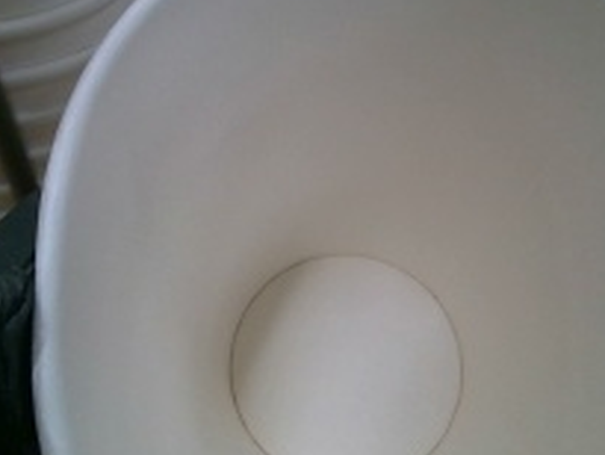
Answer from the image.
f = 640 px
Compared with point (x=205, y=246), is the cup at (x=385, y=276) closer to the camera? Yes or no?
no

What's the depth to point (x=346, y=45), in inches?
4.1 inches

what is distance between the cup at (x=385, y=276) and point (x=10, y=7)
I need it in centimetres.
10.3 centimetres

